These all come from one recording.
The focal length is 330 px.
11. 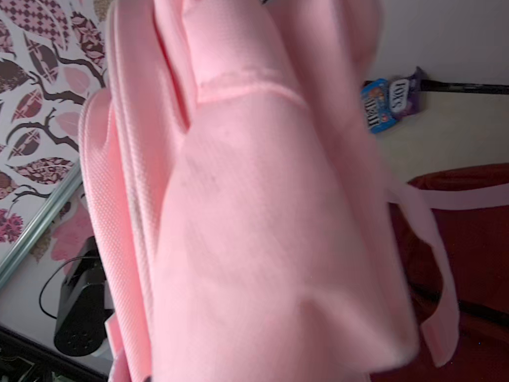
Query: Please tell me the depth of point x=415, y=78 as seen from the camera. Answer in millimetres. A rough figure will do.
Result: about 879 mm
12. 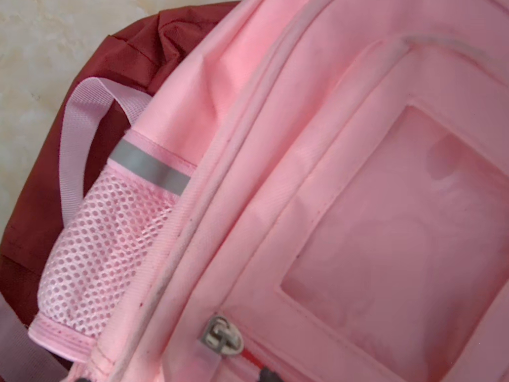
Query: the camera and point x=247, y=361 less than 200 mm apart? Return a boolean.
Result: true
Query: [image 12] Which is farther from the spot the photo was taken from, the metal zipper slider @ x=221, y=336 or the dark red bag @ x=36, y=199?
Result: the dark red bag
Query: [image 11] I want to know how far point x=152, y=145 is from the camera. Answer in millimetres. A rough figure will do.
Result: about 81 mm
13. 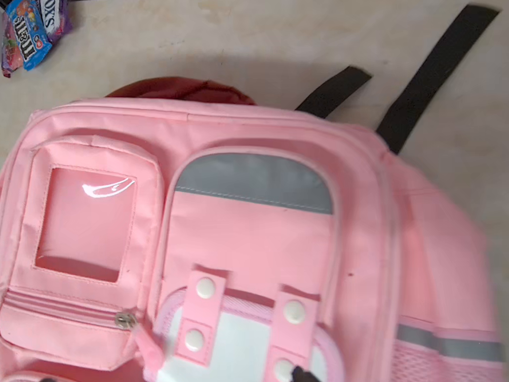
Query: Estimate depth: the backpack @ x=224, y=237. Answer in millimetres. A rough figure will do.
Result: about 232 mm
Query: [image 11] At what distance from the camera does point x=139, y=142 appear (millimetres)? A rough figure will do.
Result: about 81 mm
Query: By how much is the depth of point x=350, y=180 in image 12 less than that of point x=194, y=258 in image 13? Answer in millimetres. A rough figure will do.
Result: 91 mm
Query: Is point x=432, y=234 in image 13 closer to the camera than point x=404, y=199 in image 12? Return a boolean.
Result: false
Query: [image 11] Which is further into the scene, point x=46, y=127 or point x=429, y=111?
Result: point x=429, y=111
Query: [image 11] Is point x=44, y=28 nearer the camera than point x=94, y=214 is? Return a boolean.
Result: false
